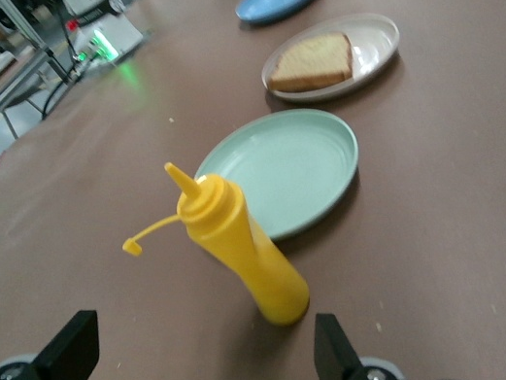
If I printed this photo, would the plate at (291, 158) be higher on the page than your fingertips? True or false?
true
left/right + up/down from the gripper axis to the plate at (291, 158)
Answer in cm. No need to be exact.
8 cm to the right, 6 cm up
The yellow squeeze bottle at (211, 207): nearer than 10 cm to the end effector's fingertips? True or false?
true
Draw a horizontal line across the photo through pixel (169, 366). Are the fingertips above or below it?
above
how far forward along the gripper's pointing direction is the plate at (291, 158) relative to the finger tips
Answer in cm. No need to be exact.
29 cm
